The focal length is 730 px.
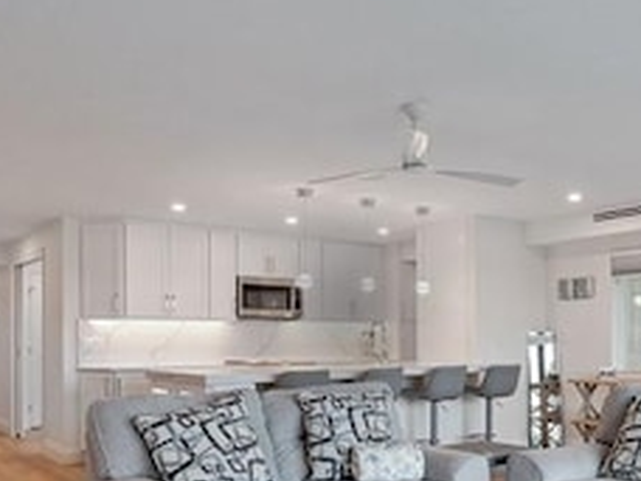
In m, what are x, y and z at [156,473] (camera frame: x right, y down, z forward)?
(-0.65, 0.97, 3.02)

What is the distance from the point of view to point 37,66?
136 inches

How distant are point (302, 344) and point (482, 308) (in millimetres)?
2455

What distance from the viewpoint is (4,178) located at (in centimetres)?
570

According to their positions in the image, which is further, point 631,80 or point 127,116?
point 127,116

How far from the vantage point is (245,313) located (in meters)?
7.90

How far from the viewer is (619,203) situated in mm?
6279

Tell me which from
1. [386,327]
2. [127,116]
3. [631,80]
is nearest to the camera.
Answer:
[631,80]

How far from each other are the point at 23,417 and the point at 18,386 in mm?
364

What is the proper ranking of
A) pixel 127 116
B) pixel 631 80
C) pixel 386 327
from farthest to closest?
pixel 386 327, pixel 127 116, pixel 631 80

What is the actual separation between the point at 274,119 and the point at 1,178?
8.38 ft

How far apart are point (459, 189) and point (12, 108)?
10.8 ft

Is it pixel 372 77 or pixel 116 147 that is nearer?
pixel 372 77

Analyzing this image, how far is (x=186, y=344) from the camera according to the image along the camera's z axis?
25.8 feet

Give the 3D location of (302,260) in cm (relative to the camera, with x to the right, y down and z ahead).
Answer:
(-15, 28, 847)

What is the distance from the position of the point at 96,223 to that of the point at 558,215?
445 cm

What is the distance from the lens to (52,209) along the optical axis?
698 cm

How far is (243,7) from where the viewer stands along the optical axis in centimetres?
281

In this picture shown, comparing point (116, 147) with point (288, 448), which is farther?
point (116, 147)

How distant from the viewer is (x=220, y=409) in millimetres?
3254

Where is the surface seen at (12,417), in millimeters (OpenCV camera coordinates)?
(-3444, 2090, 8704)

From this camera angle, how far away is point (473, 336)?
6.91 m

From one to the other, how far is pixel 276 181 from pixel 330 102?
189cm
